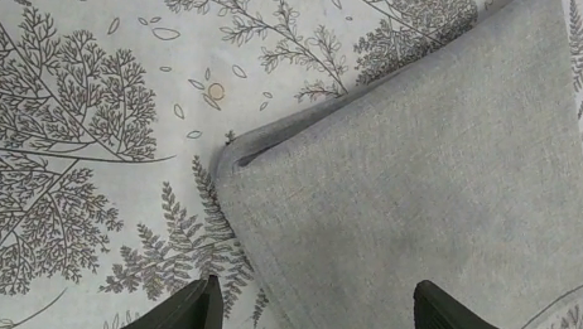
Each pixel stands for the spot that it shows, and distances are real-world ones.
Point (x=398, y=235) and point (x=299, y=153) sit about 9 cm from each other.
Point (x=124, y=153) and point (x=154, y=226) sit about 3 cm from each other.
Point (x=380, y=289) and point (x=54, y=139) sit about 20 cm from each other.
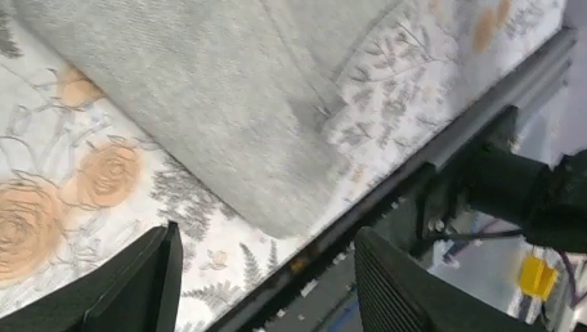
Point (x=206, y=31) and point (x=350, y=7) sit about 11 cm from each other.
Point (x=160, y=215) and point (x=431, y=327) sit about 18 cm from each other.
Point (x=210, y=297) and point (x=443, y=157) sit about 26 cm from each other.
